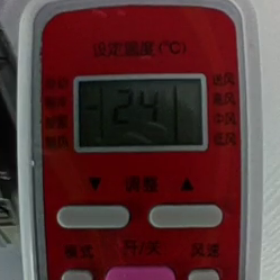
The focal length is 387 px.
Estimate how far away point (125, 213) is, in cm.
7.8
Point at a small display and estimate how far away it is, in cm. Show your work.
Location: (141, 114)
Opposite edges: (77, 113), (202, 112)
Size in pixels = √((202 − 77)² + (113 − 112)²) = 125 px
Physical size ≈ 2.5 cm
Depth = focal length × physical size / size in pixels = 387 × 2.5 / 125 = 7.7 cm
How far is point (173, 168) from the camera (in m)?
0.078
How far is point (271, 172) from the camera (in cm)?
22.9
